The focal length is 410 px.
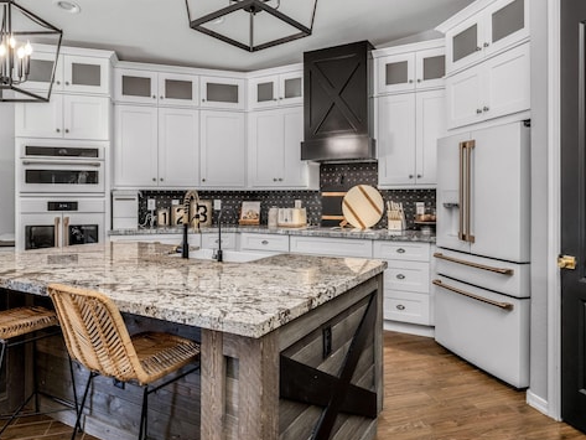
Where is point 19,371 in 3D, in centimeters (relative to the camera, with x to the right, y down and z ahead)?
(-160, 88, 249)

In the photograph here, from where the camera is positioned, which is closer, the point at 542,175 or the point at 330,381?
the point at 330,381

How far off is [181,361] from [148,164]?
3547 millimetres

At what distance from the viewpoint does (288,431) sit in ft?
4.47

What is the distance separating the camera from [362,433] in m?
2.02

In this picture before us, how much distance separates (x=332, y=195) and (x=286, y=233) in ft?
2.50

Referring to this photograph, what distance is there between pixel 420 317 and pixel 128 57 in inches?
172

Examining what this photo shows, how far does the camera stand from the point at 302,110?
4530 mm

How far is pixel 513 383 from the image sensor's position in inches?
105

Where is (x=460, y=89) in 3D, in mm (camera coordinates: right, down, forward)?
(1375, -1070, 3243)

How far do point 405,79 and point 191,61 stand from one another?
2.63 meters

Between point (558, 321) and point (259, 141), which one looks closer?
point (558, 321)

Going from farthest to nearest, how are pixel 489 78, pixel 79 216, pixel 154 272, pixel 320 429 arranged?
pixel 79 216 > pixel 489 78 > pixel 154 272 > pixel 320 429

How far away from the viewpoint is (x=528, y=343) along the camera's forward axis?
2.61 m

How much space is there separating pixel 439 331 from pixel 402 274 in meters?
0.59

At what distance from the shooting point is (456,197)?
3110 mm

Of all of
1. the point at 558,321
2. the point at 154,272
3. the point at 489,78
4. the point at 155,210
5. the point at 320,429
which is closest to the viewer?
the point at 320,429

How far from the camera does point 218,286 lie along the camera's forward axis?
61.6 inches

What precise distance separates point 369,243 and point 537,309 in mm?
1652

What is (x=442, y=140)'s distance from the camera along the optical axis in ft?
10.7

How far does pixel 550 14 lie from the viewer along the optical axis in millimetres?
2252

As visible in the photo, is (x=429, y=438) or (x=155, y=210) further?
(x=155, y=210)

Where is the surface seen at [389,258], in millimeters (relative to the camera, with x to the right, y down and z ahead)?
(912, 356, 3801)
